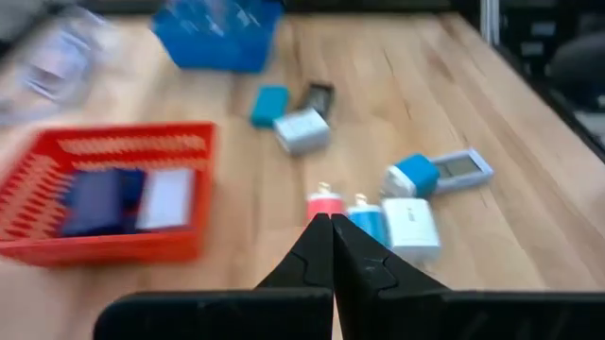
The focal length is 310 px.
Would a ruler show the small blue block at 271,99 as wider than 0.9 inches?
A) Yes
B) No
A) Yes
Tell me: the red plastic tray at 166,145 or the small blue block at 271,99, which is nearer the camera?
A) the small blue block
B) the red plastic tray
B) the red plastic tray
